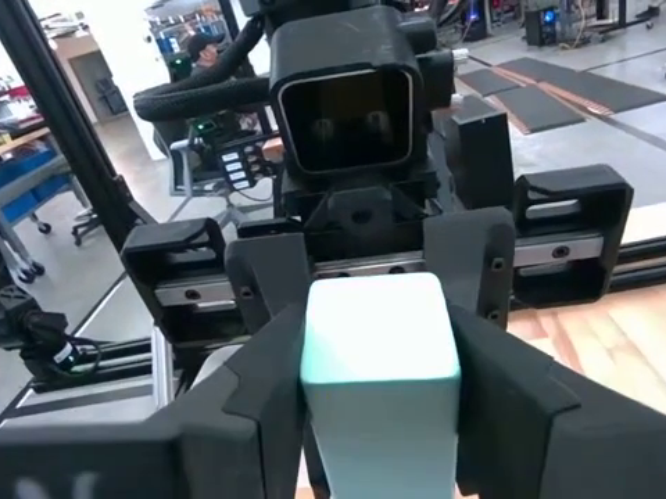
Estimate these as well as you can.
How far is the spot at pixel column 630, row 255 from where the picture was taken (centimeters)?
57.6 cm
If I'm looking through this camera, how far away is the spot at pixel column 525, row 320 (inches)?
21.7 in
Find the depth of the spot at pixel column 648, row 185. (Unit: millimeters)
2326 mm
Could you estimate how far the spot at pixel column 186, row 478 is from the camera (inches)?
1.5 in
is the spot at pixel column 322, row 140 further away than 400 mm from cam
no
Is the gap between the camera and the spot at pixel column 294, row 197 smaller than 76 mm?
no
